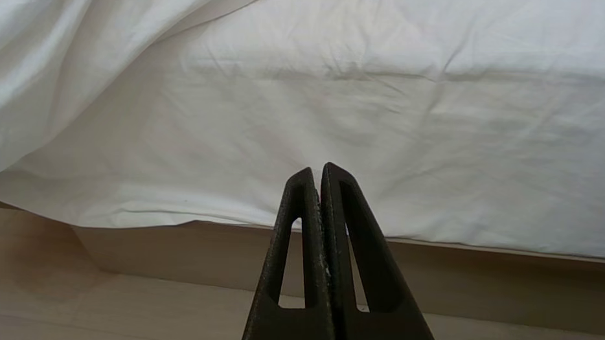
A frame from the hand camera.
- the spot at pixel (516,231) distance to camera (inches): 20.0
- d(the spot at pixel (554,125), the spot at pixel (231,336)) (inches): 25.4
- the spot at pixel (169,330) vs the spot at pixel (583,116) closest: spot at pixel (583,116)
